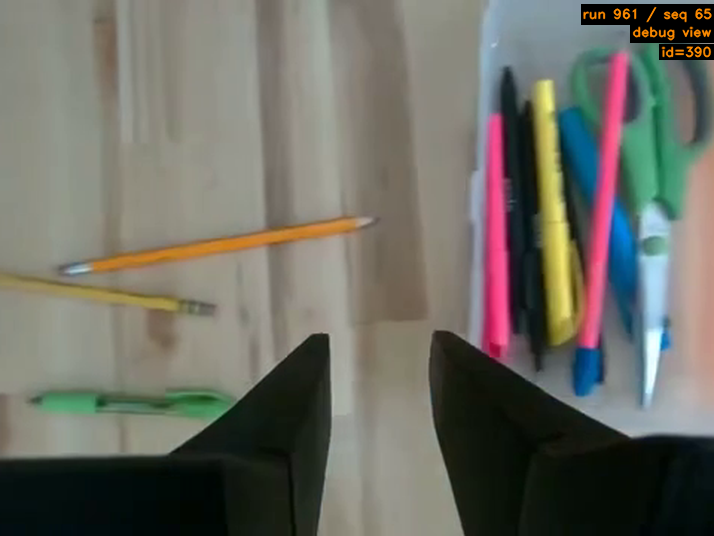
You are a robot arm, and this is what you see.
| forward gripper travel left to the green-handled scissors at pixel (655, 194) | 0.141 metres |
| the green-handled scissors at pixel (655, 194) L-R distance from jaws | 0.150 metres to the right |
